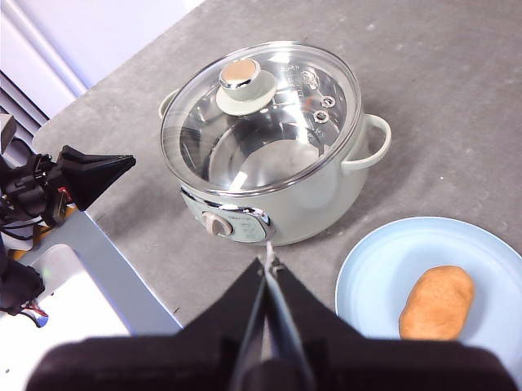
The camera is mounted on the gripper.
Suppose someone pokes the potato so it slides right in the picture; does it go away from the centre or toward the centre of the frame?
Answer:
away from the centre
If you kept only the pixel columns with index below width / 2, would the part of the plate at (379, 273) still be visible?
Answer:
no
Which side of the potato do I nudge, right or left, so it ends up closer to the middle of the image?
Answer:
right
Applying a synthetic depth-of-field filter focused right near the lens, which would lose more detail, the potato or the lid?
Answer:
the lid
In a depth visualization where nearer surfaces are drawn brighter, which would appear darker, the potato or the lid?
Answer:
the lid
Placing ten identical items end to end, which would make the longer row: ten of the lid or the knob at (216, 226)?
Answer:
the lid
